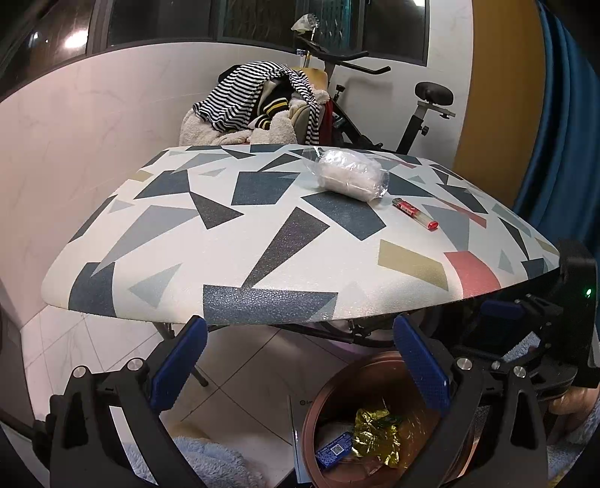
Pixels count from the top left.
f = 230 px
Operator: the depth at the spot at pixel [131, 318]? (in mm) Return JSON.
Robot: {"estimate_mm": 169}
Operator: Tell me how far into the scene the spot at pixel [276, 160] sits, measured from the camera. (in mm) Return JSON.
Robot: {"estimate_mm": 495}
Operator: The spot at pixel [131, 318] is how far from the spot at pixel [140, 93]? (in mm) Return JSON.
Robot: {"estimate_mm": 1065}
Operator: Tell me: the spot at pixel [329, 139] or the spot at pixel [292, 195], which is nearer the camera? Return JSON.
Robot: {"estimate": "spot at pixel [292, 195]"}
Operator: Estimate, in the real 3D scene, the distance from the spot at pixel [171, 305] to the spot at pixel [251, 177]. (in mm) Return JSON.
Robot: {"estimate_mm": 291}
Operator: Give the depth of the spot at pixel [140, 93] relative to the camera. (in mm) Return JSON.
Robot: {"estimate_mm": 669}
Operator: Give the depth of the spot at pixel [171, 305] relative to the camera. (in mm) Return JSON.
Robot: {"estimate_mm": 179}
